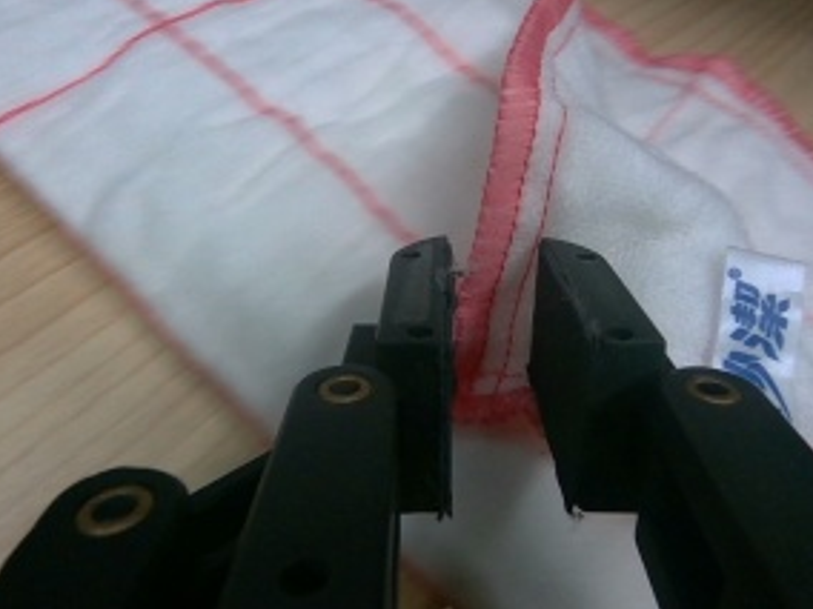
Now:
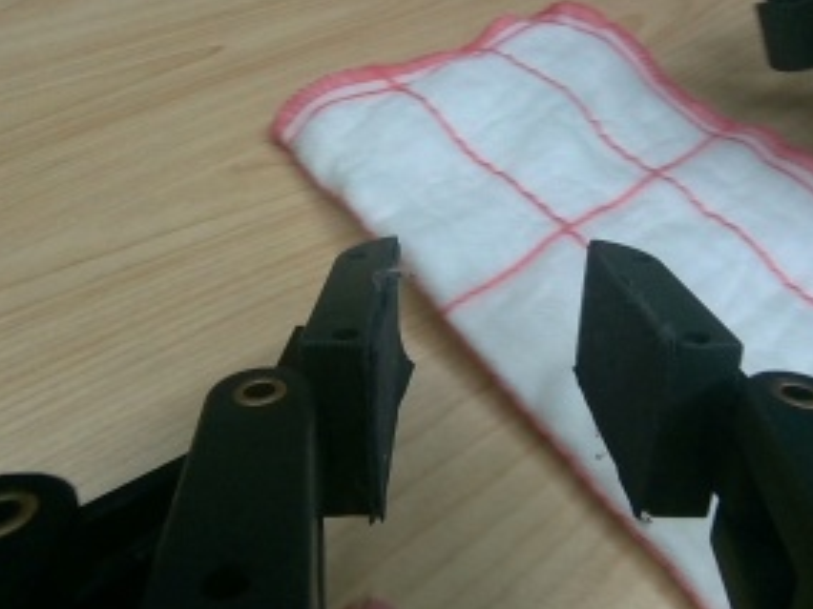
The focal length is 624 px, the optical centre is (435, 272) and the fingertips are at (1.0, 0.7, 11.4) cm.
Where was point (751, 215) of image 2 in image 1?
out of view
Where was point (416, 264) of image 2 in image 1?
out of view
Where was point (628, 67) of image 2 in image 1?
out of view
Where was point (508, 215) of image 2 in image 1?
[85, 17]
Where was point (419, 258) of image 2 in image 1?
out of view
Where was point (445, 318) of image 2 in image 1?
out of view
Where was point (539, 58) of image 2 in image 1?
out of view
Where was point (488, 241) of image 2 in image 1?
[48, 49]
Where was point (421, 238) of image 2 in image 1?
out of view
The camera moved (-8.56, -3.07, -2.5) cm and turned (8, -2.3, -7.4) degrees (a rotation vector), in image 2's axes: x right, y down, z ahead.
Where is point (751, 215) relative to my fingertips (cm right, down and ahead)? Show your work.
Same point in image 1: out of view, so can't triangulate
Depth by eye ≈ 19.0 cm
Right of the camera = (x - centre x) * depth / focal length = (751 - 435) * 19.0 / 624 = 9.6 cm
Down from the camera = (y - centre y) * depth / focal length = (215 - 272) * 19.0 / 624 = -1.7 cm
Offset = (right, down, depth) - fingertips = (9.6, -1.7, 19.0) - (1.0, 0.7, 11.4) = (8.6, -2.4, 7.6) cm
Between the fingers? no
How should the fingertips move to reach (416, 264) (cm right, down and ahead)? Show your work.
Same point in image 1: out of view, so can't triangulate
Depth by eye ≈ 15.9 cm
Right of the camera = (x - centre x) * depth / focal length = (416 - 435) * 15.9 / 624 = -0.5 cm
Down from the camera = (y - centre y) * depth / focal length = (264 - 272) * 15.9 / 624 = -0.2 cm
Offset = (right, down, depth) - fingertips = (-0.5, -0.2, 15.9) - (1.0, 0.7, 11.4) = (-1.5, -0.9, 4.5) cm
Between the fingers? no
